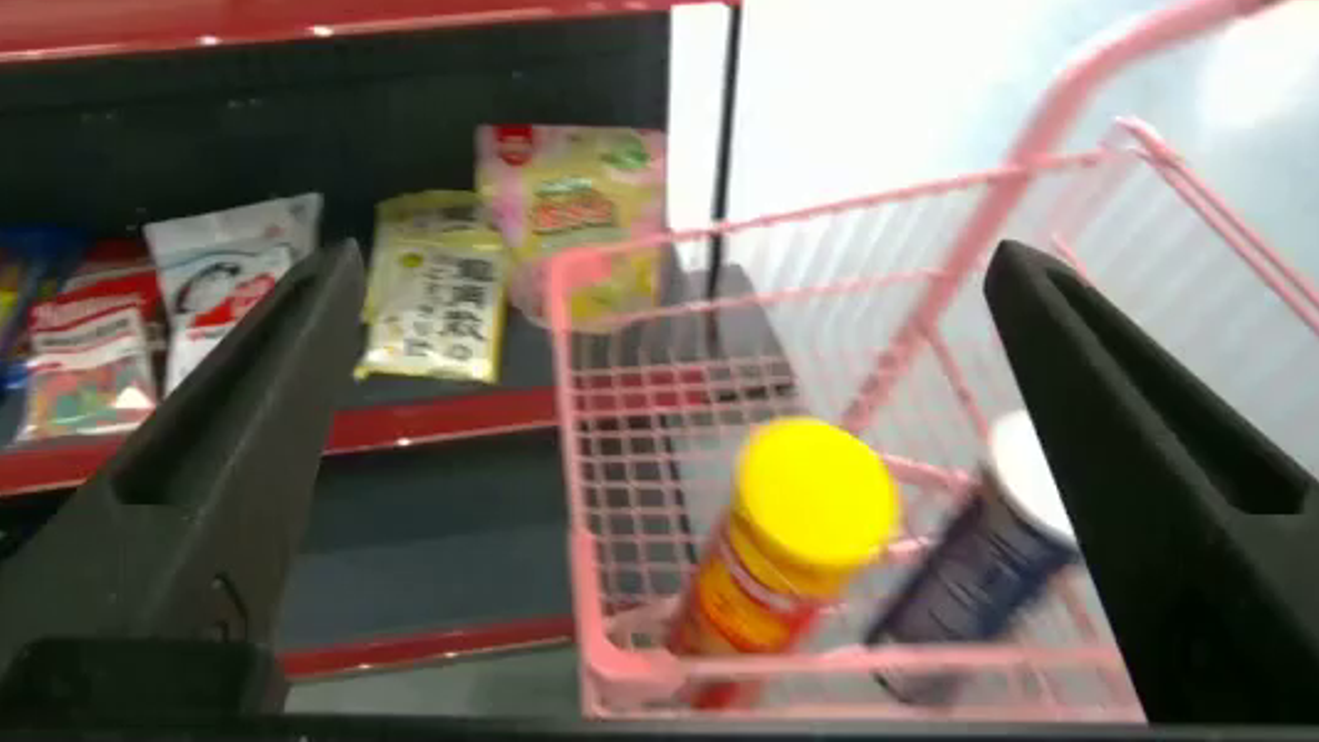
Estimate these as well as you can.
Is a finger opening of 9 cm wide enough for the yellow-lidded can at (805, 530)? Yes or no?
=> yes
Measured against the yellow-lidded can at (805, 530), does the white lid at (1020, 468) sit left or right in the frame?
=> right
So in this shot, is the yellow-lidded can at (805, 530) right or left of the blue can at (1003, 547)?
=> left
